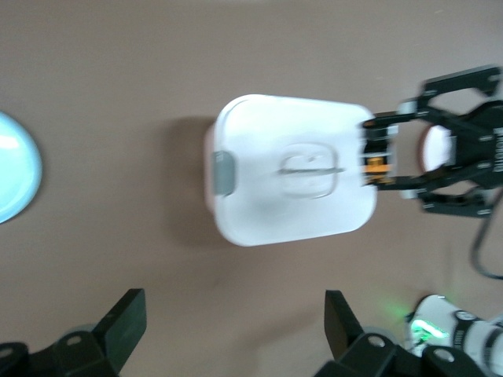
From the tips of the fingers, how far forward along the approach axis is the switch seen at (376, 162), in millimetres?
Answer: 170 millimetres forward.
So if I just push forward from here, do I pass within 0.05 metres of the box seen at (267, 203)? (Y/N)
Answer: Y
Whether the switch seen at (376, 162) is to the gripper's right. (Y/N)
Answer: Y
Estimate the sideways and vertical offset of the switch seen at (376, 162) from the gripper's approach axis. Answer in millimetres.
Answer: 142 millimetres right / 79 millimetres up.
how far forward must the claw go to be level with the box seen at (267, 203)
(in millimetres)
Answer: 331 millimetres.
